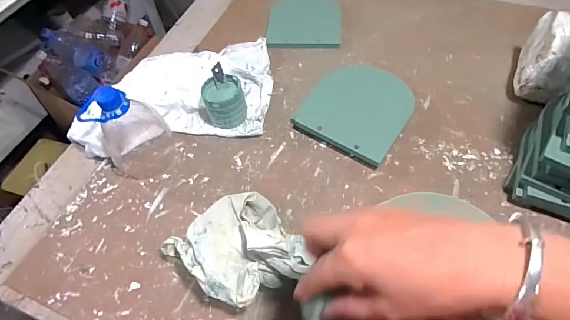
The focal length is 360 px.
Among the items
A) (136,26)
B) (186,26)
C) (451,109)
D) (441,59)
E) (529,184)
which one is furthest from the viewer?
(136,26)

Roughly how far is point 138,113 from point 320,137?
313mm

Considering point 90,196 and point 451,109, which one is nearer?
point 90,196

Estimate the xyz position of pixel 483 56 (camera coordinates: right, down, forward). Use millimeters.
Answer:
(373, -196, 670)

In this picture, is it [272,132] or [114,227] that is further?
[272,132]

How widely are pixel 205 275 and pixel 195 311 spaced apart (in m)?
0.077

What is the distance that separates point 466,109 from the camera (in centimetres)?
59.8

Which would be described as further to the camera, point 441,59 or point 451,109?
point 441,59

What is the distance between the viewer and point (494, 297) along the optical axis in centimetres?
19.5

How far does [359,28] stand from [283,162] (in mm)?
351

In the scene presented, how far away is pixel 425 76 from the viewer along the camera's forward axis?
0.646 metres

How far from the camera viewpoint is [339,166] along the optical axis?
0.548 metres

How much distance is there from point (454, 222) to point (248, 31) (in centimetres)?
61.2

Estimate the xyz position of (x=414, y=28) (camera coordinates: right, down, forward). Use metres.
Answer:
(0.260, -0.264, 0.715)

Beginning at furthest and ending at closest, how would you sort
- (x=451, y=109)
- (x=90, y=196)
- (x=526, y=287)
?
(x=451, y=109)
(x=90, y=196)
(x=526, y=287)

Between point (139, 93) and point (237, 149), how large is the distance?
203mm

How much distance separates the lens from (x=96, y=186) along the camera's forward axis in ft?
1.815

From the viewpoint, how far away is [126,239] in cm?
49.9

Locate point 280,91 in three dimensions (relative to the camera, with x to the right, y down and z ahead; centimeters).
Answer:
(-0.8, -12.4, 64.1)

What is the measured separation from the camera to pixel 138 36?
1434 millimetres

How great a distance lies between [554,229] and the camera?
18.30 inches

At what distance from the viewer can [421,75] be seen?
0.646 meters

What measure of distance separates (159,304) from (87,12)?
148.4 cm
